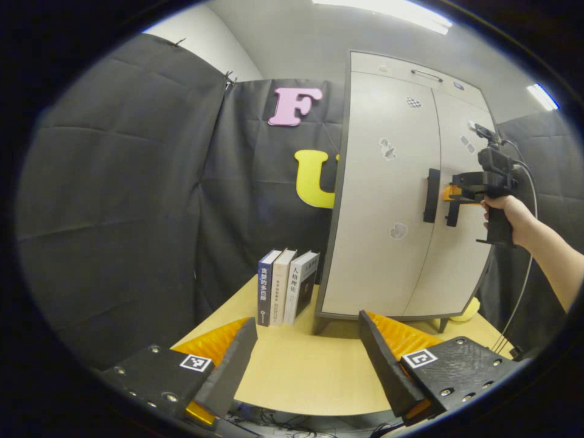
the surface at 456,180 distance from viewpoint:
34.6 cm.
farther from viewpoint the surface at 351,318 vs the surface at 306,129:
The surface at 306,129.
measured depth of the surface at 337,104:
91.6 cm.
the surface at 229,234 depth from viewpoint:
102.8 cm.
the surface at 207,289 z distance from camera:
104.8 cm.
